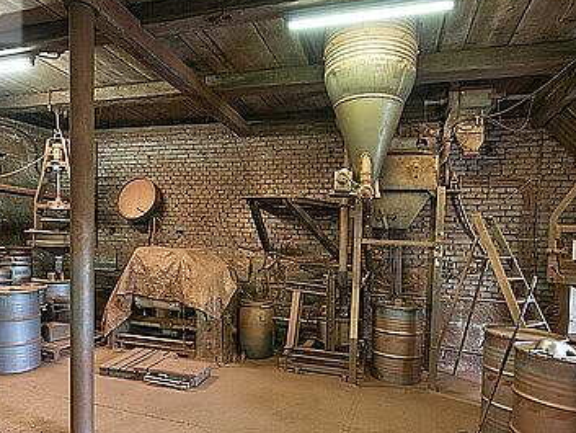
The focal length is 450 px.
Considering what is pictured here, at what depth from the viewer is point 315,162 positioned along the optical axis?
21.9 feet

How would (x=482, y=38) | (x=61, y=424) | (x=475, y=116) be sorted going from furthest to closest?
(x=475, y=116)
(x=482, y=38)
(x=61, y=424)

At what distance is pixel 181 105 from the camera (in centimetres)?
672

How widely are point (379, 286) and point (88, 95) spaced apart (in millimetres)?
4203

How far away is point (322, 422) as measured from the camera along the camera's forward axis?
3.72 m

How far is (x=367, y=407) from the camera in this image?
4.11 metres

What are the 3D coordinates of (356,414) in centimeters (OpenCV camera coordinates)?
(60, 175, 393)

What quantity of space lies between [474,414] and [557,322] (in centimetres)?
206

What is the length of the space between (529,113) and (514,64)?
1.54 metres

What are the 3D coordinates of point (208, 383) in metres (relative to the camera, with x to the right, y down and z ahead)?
(-0.85, 1.77, 4.65)

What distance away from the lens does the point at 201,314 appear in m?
5.44

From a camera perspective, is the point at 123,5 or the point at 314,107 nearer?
the point at 123,5

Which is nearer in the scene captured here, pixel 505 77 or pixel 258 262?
pixel 505 77

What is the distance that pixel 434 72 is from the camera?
470 centimetres

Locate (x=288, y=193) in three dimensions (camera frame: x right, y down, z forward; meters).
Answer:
(-0.01, -0.32, 6.76)

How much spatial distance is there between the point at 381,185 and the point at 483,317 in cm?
230

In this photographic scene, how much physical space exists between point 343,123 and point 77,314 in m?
2.94

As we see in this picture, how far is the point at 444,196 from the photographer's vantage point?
5.01 m

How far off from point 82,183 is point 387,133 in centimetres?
280

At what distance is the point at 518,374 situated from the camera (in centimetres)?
301

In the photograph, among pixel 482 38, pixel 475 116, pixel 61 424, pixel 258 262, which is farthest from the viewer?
pixel 258 262

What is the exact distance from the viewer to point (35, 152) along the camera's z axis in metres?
7.60

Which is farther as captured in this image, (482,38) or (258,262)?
(258,262)
